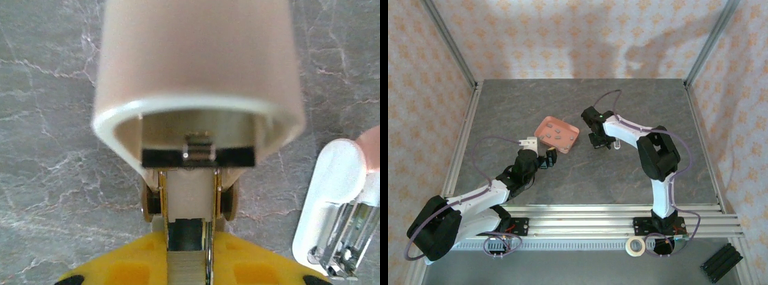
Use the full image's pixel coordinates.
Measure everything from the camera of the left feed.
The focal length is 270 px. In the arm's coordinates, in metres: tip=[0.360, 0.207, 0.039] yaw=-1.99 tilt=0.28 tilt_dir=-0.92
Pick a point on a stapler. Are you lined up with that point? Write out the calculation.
Stapler: at (196, 58)
Where the gripper would land: (193, 246)
Gap right in the image ≈ -0.005 m
Gap up in the image ≈ 0.059 m
Image right, in the arm's axes = (cos(yaw), sin(yaw)) = (cos(-1.99), sin(-1.99)) = (-0.407, -0.913)
Image up, in the arm's axes = (-sin(yaw), cos(yaw)) = (0.913, -0.407)
Move = gap right · image right + gap up · image up = -0.005 · (-0.407, -0.913) + 0.059 · (0.913, -0.407) = (0.056, -0.019) m
New position = tip + move = (0.360, 0.207) + (0.056, -0.019) = (0.416, 0.188) m
Length of the move = √(0.056² + (-0.019)²) = 0.059 m
Lined up (within 0.02 m)? 0.059 ≥ 0.02, so no
